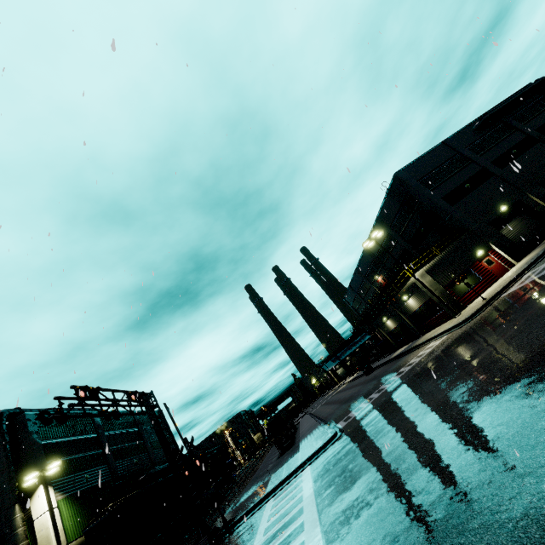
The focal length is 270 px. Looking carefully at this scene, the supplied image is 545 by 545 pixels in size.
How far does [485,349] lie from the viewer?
10516 mm

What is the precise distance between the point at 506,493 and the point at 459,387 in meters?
5.78

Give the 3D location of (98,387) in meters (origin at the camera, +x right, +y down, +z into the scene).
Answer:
(-8.23, 5.45, 12.88)

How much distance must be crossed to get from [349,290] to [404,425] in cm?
5364

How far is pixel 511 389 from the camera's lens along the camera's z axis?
641 centimetres

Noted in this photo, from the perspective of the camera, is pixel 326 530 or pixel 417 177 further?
pixel 417 177

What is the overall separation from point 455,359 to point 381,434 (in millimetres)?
5097

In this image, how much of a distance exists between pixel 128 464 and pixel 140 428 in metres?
6.00

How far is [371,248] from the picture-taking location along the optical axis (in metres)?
44.2

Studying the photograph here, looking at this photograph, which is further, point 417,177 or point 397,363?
point 417,177

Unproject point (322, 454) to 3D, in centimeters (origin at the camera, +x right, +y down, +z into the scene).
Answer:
(279, 1016, 1523)

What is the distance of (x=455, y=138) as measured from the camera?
3303cm

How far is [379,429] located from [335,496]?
155 inches

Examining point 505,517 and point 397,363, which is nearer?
point 505,517

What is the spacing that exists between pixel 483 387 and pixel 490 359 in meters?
2.15

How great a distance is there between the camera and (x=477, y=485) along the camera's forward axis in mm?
4465

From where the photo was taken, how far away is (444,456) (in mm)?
5988

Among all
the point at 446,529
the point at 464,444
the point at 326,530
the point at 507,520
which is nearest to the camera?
the point at 507,520

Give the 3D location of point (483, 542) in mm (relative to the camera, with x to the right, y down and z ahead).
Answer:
(2716, 3473, 3512)

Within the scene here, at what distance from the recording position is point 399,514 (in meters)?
5.28

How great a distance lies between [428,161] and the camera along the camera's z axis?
104 feet

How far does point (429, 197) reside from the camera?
1153 inches

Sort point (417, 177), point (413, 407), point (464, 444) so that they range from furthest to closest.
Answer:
1. point (417, 177)
2. point (413, 407)
3. point (464, 444)
